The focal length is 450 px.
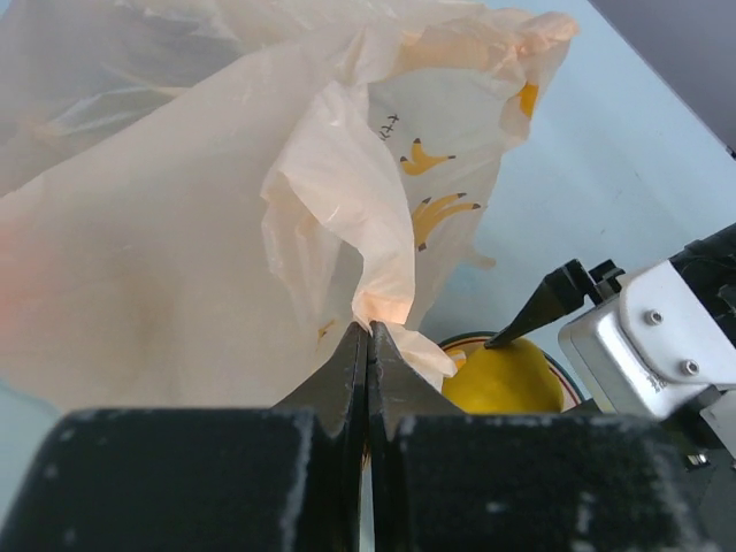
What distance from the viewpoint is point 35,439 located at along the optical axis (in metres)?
0.27

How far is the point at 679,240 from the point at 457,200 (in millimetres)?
365

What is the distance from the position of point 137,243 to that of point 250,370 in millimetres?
116

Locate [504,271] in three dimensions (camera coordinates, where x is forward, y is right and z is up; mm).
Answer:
(417, 123, 7)

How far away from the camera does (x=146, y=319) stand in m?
0.30

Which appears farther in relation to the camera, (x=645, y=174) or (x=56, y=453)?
(x=645, y=174)

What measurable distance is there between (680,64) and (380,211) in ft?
2.24

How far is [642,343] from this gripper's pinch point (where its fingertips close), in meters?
0.10

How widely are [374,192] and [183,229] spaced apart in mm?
200

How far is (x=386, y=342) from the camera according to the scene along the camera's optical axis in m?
0.12

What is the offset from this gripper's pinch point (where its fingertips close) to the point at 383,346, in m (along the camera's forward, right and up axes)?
(-0.029, 0.005, 0.000)

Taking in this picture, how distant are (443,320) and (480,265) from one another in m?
0.07

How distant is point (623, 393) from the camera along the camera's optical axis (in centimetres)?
16.0

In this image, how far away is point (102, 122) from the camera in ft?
1.11

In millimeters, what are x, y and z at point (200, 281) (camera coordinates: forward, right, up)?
(309, -118, -1)

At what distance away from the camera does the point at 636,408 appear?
0.16 m

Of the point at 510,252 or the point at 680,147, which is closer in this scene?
the point at 510,252

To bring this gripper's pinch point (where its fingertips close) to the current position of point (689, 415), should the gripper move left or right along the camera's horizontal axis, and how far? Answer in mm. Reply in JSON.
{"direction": "right", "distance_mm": 119}

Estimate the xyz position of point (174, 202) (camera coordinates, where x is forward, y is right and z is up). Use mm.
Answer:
(309, -137, 53)

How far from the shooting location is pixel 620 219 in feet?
1.59

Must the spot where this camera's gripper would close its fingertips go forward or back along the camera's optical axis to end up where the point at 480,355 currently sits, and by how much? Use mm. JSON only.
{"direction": "forward", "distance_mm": 163}

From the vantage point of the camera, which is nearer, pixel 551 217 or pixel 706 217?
pixel 551 217

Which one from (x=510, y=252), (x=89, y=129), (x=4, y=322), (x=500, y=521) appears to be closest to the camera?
(x=500, y=521)

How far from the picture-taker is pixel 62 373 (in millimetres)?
283

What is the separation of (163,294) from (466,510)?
314 millimetres

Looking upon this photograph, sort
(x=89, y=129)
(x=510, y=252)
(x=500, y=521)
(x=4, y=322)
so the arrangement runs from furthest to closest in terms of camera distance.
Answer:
(x=510, y=252) → (x=89, y=129) → (x=4, y=322) → (x=500, y=521)

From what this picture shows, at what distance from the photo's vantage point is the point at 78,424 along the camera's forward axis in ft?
0.11
